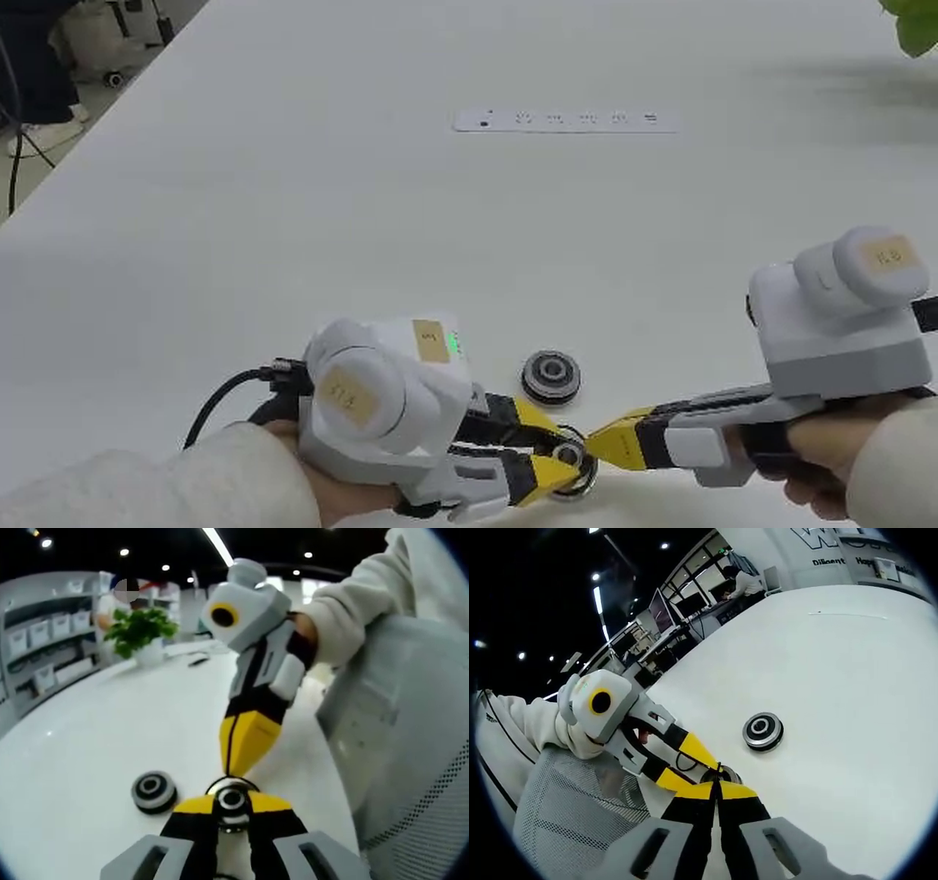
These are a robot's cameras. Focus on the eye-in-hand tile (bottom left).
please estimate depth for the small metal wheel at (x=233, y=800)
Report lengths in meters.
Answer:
about 0.114 m
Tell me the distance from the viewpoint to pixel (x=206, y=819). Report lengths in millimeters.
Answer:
about 72 mm
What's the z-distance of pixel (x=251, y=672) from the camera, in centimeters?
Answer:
about 16.1 cm
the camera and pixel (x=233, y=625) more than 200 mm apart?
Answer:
no
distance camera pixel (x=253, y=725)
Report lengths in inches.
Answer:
about 4.5 in
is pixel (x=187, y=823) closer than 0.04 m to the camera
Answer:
no
